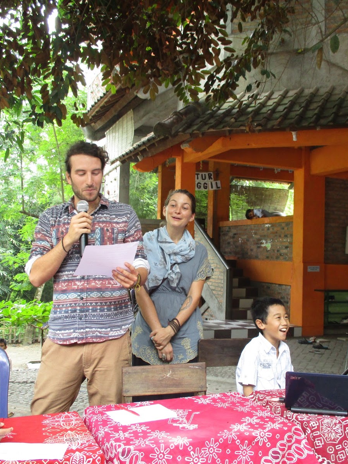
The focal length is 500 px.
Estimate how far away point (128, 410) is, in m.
2.310
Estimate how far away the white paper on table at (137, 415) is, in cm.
221.3
